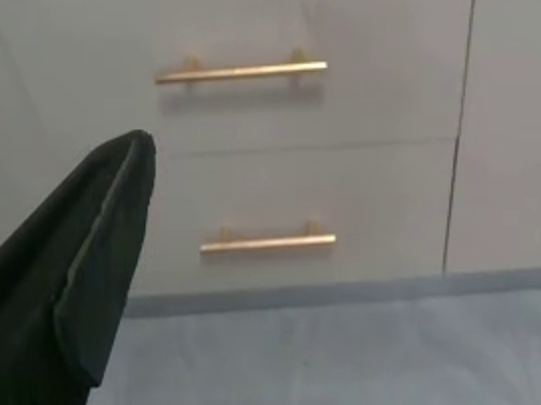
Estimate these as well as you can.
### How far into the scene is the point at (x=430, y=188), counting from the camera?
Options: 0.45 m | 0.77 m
0.77 m

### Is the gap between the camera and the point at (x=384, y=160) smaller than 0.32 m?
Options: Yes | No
No

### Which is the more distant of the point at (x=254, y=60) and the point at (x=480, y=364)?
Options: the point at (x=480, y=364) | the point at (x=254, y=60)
the point at (x=480, y=364)

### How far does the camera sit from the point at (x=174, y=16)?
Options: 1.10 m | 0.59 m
0.59 m

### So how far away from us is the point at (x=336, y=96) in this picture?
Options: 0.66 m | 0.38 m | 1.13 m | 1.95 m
0.66 m

